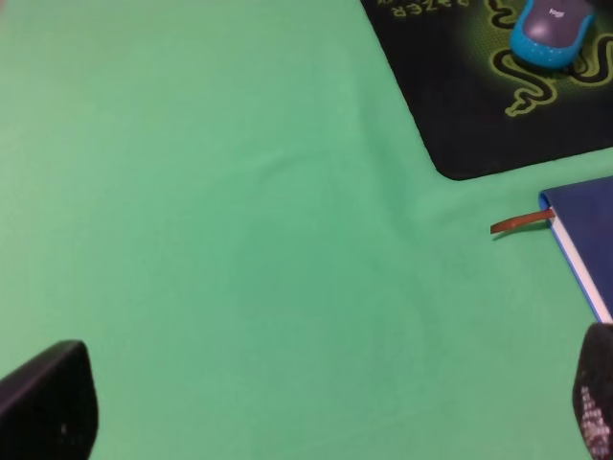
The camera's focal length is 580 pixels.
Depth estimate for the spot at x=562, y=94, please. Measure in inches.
18.7 in.
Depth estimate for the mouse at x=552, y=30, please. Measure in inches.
18.4 in.
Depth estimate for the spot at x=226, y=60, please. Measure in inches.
19.9 in.
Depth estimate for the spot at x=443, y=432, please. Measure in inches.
13.4 in.
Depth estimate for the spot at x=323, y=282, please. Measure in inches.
15.4 in.
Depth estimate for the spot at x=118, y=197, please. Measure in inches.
16.9 in.
